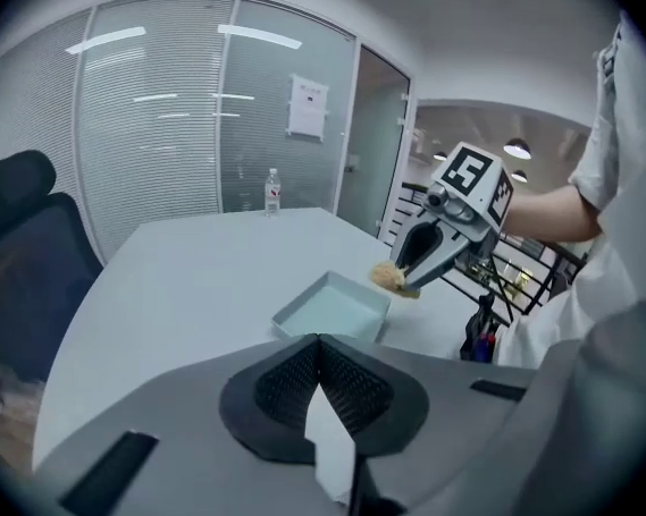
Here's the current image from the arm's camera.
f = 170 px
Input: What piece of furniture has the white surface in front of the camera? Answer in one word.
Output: Table
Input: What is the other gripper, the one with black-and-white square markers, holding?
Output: A small tan, fluffy-looking object
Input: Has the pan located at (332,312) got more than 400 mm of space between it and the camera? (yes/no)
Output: No
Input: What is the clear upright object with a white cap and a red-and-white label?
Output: A plastic bottle
